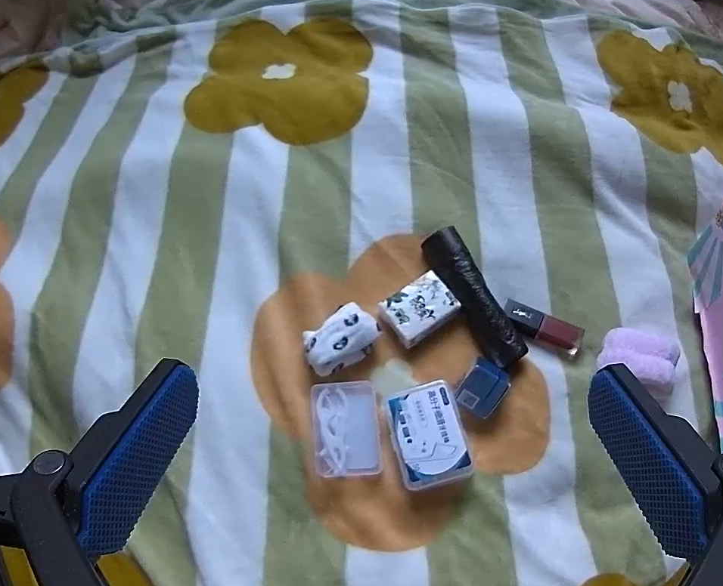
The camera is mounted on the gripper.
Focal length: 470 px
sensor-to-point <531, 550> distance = 33 cm
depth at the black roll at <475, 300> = 42 cm
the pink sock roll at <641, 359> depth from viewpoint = 36 cm
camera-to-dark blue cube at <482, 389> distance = 38 cm
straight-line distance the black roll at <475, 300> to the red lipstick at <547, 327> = 7 cm
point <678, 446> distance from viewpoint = 7 cm
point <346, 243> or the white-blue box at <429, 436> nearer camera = the white-blue box at <429, 436>
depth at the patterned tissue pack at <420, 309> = 43 cm
